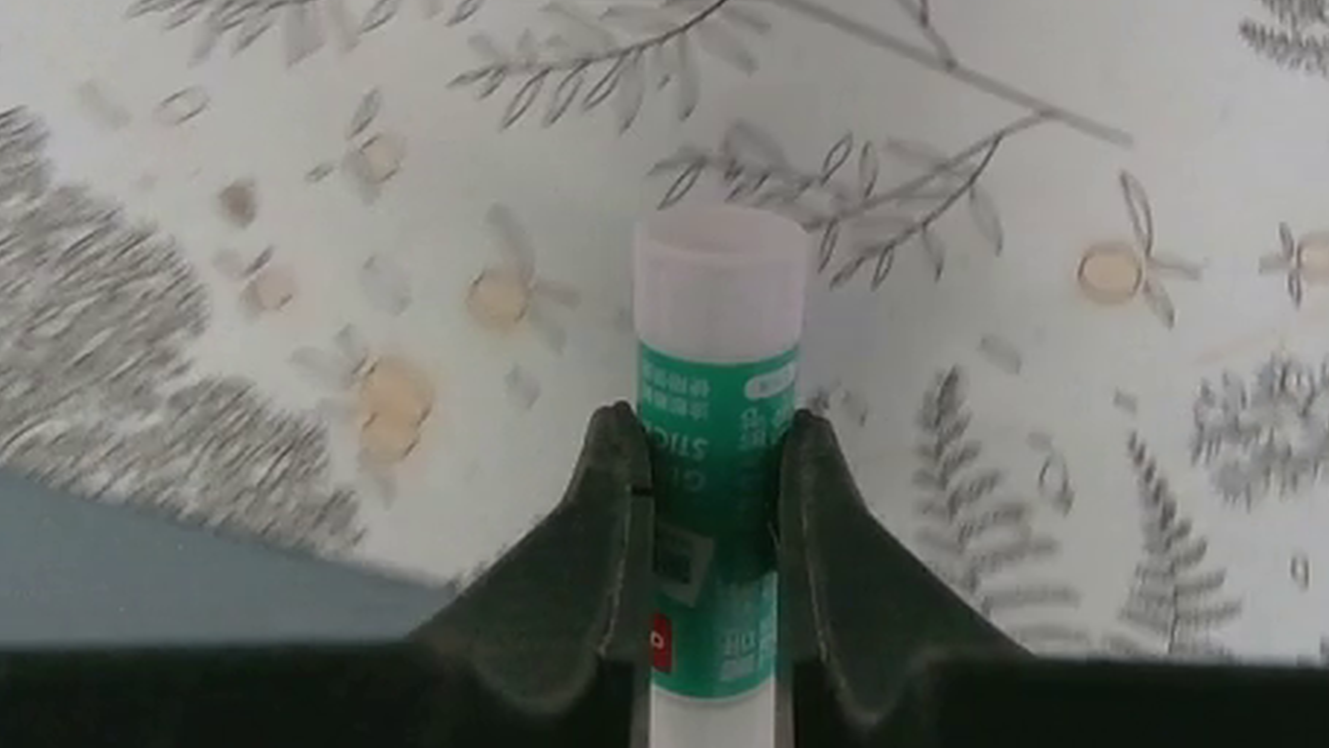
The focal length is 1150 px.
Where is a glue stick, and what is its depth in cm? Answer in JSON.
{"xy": [719, 273], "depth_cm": 12.6}
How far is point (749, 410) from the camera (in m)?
0.131
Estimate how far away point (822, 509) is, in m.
0.111
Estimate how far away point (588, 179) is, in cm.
16.3
